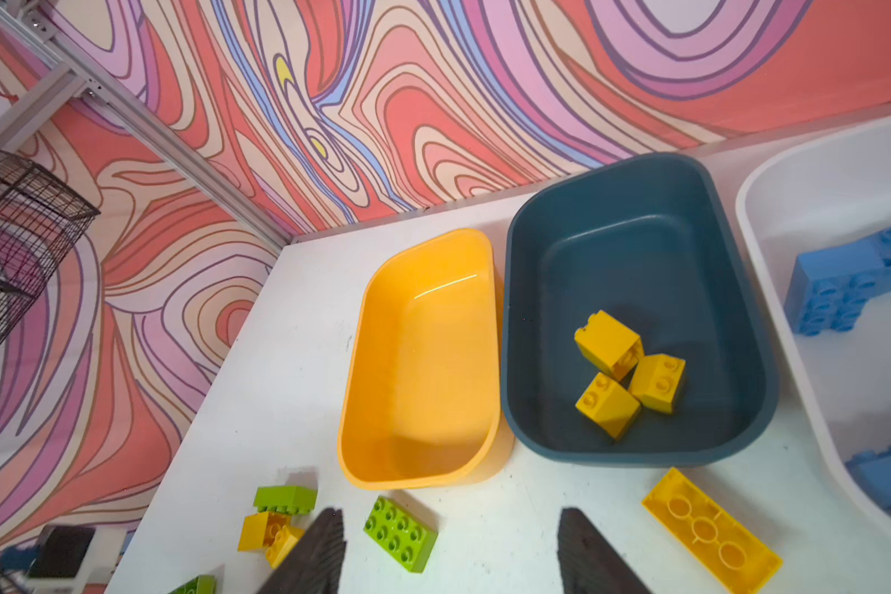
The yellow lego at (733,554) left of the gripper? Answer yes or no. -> no
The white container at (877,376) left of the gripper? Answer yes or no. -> no
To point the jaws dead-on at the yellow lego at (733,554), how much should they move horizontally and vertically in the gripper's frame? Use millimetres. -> 167 millimetres to the right and 121 millimetres down
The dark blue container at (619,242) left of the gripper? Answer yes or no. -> no
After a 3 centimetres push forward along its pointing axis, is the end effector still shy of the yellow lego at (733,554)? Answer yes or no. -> yes
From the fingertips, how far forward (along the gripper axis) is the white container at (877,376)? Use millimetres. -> 125 millimetres
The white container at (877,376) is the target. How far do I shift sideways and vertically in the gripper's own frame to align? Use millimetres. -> 271 millimetres to the right and 47 millimetres down
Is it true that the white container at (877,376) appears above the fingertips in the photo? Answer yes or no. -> yes
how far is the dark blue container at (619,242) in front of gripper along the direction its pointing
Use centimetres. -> 29.7 centimetres
